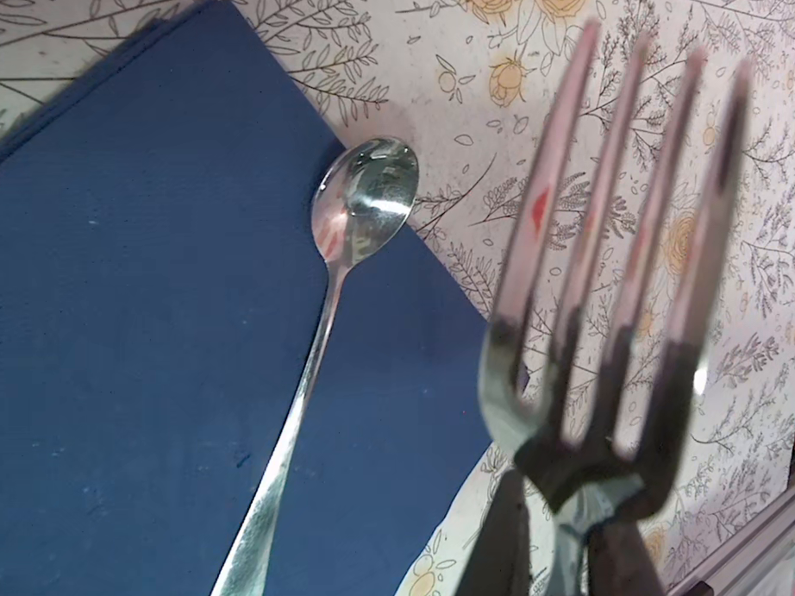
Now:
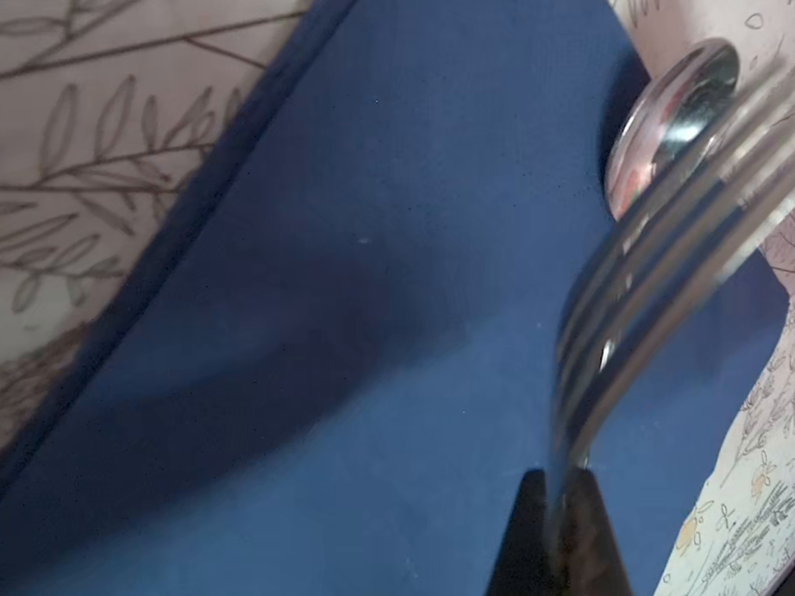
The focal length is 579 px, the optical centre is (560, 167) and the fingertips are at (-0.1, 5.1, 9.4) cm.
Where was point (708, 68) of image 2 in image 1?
[386, 155]
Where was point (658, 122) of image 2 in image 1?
[345, 185]
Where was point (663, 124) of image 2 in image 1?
[357, 191]
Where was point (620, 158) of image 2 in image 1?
[319, 208]
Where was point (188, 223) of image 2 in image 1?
out of view
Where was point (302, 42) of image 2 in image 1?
[70, 94]
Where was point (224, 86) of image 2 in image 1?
[14, 110]
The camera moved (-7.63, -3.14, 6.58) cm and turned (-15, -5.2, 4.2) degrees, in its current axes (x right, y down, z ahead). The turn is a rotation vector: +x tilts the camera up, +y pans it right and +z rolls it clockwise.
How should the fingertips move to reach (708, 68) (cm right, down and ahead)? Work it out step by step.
Match in image 1: (386, 155)
Lens distortion: small
Without the rotation = (386, 155) rotated by (15, 5.2, -4.2) degrees = (431, 12)
Shift in x = 431 - 708 = -277 px
Pixels from centre = 431 - 560 = -129 px
Depth = (focal length * move right - pixels from centre * move ahead) / shift = (579 * (-7.63) - (-129) * 6.58) / (-277) = (-4417.77 - (-848.82)) / (-277) = -3568.95 / (-277) = 12.9 cm
Right of the camera = (x - centre x) * depth / focal length = (708 - 560) * 12.9 / 579 = 3.3 cm
Down from the camera = (y - centre y) * depth / focal length = (68 - 167) * 12.9 / 579 = -2.2 cm
From the fingertips = (right, down, depth) - fingertips = (3.3, -2.2, 12.9) - (-0.1, 5.1, 9.4) = (3.4, -7.3, 3.5) cm
If I closed now, would that point be between the fingertips? no
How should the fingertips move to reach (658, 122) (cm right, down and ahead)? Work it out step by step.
Match in image 1: (345, 185)
Lens distortion: small
Without the rotation = (345, 185) rotated by (15, 5.2, -4.2) degrees = (395, 47)
Shift in x = 395 - 658 = -263 px
Pixels from centre = 395 - 560 = -165 px
Depth = (focal length * move right - pixels from centre * move ahead) / shift = (579 * (-7.63) - (-165) * 6.58) / (-263) = (-4417.77 - (-1085.7)) / (-263) = -3332.07 / (-263) = 12.7 cm
Right of the camera = (x - centre x) * depth / focal length = (658 - 560) * 12.7 / 579 = 2.1 cm
Down from the camera = (y - centre y) * depth / focal length = (122 - 167) * 12.7 / 579 = -1.0 cm
From the fingertips = (right, down, depth) - fingertips = (2.1, -1.0, 12.7) - (-0.1, 5.1, 9.4) = (2.2, -6.1, 3.3) cm
If I closed now, would that point be between the fingertips? no
